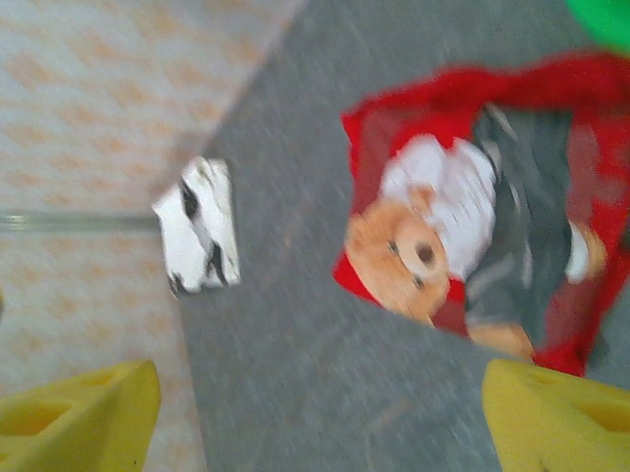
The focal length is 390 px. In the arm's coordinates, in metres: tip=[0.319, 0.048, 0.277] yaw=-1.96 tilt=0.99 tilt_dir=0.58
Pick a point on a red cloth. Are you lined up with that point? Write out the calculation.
Red cloth: at (587, 84)
Spot straight below the gripper: (614, 295)
Offset right in the image ≈ -0.005 m
Offset up in the image ≈ 0.134 m
Image right, in the arm's axes = (cos(yaw), sin(yaw)) = (cos(-1.96), sin(-1.96)) = (-0.379, -0.925)
Image up, in the arm's axes = (-sin(yaw), cos(yaw)) = (0.925, -0.379)
Move = offset right × image right + offset up × image up = -0.005 × (-0.379, -0.925) + 0.134 × (0.925, -0.379) = (0.126, -0.046) m
New position = tip + move = (0.319, 0.048) + (0.126, -0.046) = (0.445, 0.002) m
Distance to move = √(0.126² + (-0.046)²) = 0.134 m
Lined up (within 0.02 m)? 0.134 ≥ 0.02, so no
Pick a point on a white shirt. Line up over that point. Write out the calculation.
White shirt: at (460, 172)
Spot straight below the gripper: (614, 295)
Offset right in the image ≈ -0.083 m
Offset up in the image ≈ 0.087 m
Image right, in the arm's axes = (cos(yaw), sin(yaw)) = (cos(-1.96), sin(-1.96)) = (-0.379, -0.925)
Image up, in the arm's axes = (-sin(yaw), cos(yaw)) = (0.925, -0.379)
Move = offset right × image right + offset up × image up = -0.083 × (-0.379, -0.925) + 0.087 × (0.925, -0.379) = (0.112, 0.044) m
New position = tip + move = (0.319, 0.048) + (0.112, 0.044) = (0.431, 0.092) m
Distance to move = √(0.112² + 0.044²) = 0.120 m
Lined up before moving (within 0.02 m)? 0.120 ≥ 0.02, so no
